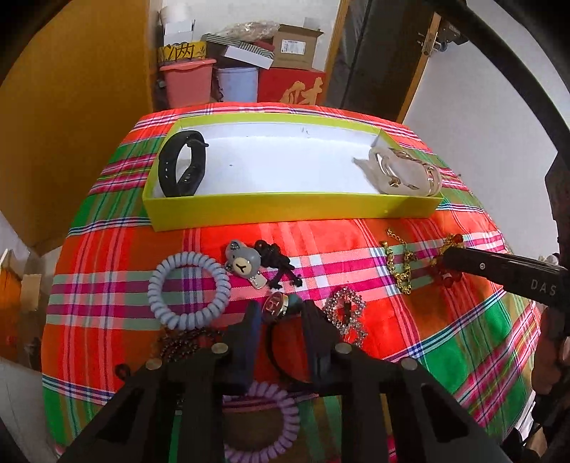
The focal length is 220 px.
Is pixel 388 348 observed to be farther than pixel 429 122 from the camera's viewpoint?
No

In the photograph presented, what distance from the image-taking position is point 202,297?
128 millimetres

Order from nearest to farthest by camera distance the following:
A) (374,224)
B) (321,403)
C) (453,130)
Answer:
1. (321,403)
2. (374,224)
3. (453,130)

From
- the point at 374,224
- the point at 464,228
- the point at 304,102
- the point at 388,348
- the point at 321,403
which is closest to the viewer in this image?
the point at 321,403

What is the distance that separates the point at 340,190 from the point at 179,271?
6.32 inches

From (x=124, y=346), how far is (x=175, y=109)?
0.379 metres

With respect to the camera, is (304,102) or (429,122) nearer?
(304,102)

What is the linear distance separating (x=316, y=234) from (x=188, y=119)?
200 millimetres

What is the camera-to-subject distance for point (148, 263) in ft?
0.437

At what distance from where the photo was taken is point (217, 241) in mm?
152

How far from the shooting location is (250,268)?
4.99 inches

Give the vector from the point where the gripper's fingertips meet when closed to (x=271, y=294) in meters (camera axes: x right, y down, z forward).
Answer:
(-0.007, -0.006, 0.006)

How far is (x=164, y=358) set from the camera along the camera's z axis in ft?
0.324

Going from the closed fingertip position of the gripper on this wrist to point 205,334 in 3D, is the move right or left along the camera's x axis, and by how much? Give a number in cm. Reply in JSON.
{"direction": "left", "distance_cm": 4.4}

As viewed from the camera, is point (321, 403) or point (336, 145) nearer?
point (321, 403)

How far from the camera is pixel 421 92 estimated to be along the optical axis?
48.66 inches

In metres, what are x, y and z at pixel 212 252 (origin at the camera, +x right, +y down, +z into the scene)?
(-0.049, 0.002, 0.146)

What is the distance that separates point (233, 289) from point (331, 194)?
0.094 meters

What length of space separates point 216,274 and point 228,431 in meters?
0.096

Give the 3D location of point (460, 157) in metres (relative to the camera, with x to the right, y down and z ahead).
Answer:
(1.404, -0.722, 1.193)

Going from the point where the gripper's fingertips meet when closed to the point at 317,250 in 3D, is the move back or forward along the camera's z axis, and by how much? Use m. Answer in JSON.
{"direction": "forward", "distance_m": 0.030}

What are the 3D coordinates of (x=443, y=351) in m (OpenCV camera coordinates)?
(0.125, 0.080, 0.121)

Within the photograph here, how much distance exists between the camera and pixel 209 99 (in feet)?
2.386

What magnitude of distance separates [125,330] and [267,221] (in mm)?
129

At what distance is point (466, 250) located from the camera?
0.126 m

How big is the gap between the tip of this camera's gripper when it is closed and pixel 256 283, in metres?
0.022

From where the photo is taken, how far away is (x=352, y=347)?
0.078 metres
